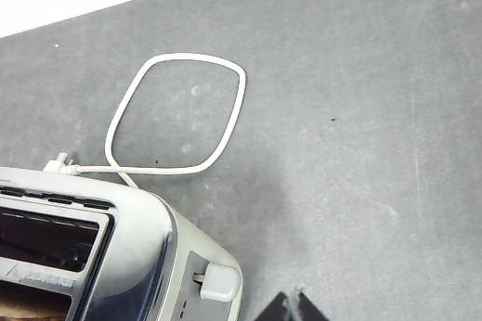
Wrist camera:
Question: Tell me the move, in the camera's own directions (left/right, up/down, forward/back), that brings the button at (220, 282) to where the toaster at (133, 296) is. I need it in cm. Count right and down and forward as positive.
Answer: [-5.0, +0.3, -3.7]

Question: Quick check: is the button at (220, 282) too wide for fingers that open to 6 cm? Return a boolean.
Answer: False

